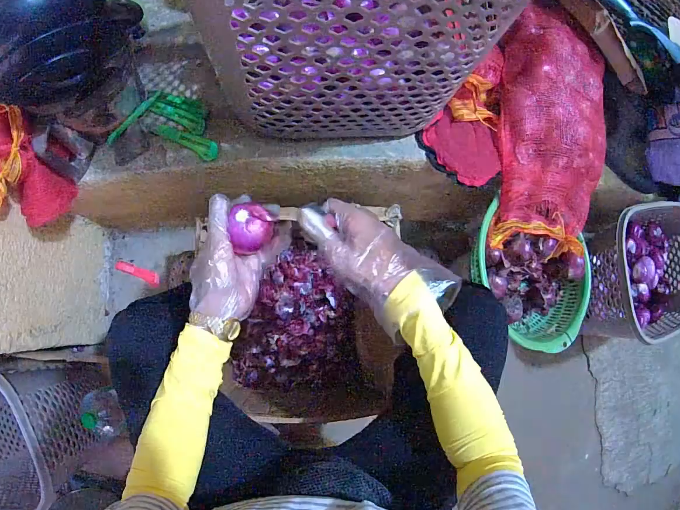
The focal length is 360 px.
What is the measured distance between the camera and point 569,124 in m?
0.558

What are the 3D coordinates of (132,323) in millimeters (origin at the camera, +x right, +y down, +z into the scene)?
(-391, 128, 597)

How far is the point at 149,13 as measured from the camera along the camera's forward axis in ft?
1.971

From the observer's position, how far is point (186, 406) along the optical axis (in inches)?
12.87

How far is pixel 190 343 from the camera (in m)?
0.344

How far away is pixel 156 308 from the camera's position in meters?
0.609

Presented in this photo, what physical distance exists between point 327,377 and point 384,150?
1.693 feet

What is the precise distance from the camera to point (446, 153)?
1.952ft

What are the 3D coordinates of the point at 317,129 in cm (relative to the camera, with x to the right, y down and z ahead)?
(-2.9, -19.0, 52.5)

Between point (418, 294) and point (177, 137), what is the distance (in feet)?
1.542

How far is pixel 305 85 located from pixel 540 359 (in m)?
1.027

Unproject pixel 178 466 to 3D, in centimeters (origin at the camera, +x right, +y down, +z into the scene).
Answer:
(-16.0, 22.2, 30.1)

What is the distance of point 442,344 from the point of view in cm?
34.8

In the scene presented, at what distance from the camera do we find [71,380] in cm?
58.8

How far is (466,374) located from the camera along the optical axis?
1.126ft

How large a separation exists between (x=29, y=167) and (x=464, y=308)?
665mm
